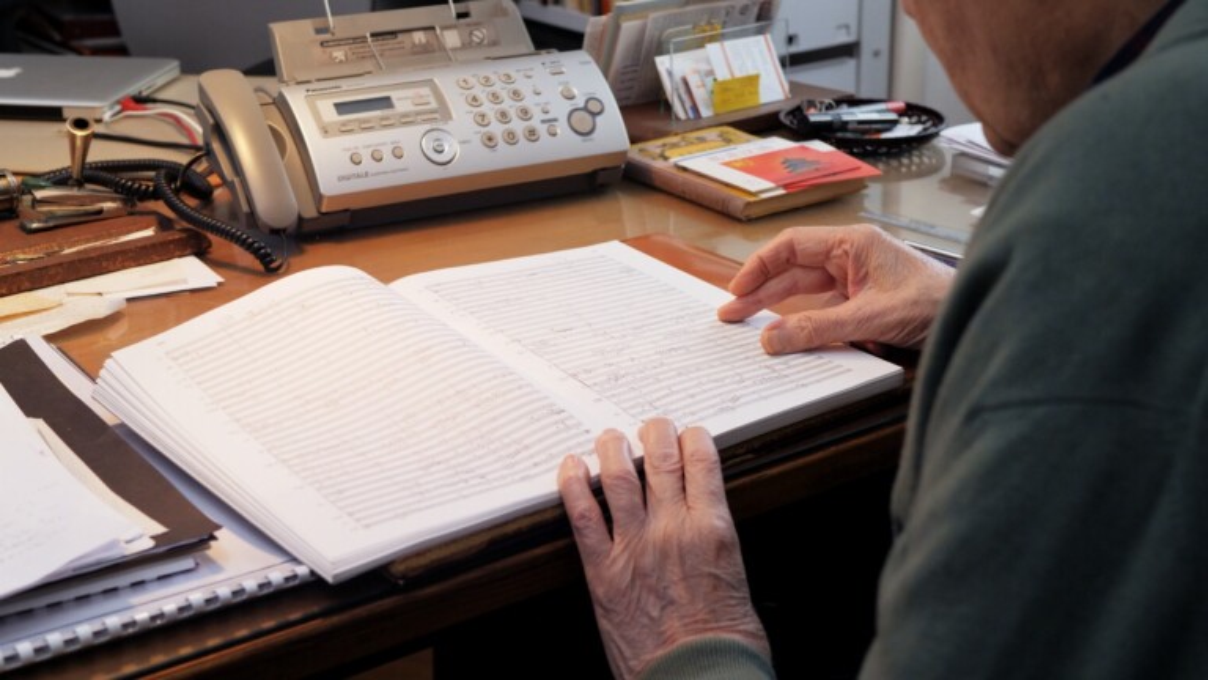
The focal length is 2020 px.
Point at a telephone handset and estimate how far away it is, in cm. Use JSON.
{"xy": [246, 150], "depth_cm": 167.6}
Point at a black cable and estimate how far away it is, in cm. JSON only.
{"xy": [170, 195], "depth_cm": 174.5}
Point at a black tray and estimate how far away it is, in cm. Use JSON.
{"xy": [865, 137], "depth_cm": 192.0}
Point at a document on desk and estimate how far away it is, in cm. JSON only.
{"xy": [450, 394], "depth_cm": 136.8}
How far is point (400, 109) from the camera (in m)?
1.75
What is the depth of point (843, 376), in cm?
139.6
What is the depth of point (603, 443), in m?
1.32
